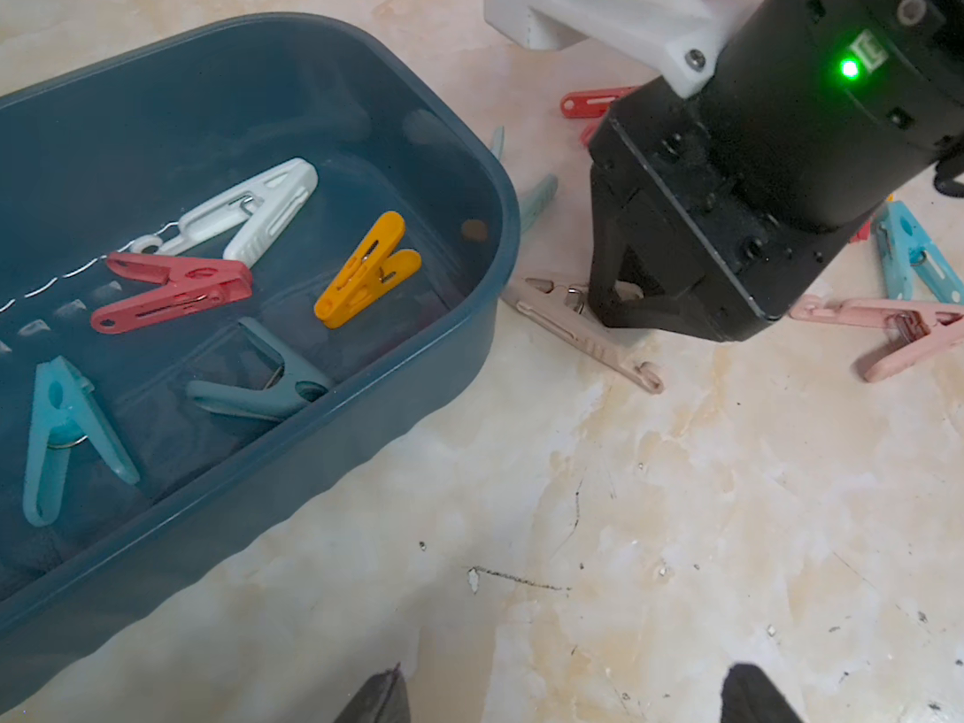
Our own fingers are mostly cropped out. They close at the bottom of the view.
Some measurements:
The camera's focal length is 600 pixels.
How far is the blue clothespin seen at (68, 419) from the end of the gripper fingers? Give it in cm.
Answer:
Measured from the fingertips, the blue clothespin seen at (68, 419) is 20 centimeters away.
How far is the yellow clothespin seen at (375, 268) from the end of the gripper fingers? Give it in cm.
Answer:
Measured from the fingertips, the yellow clothespin seen at (375, 268) is 18 centimeters away.
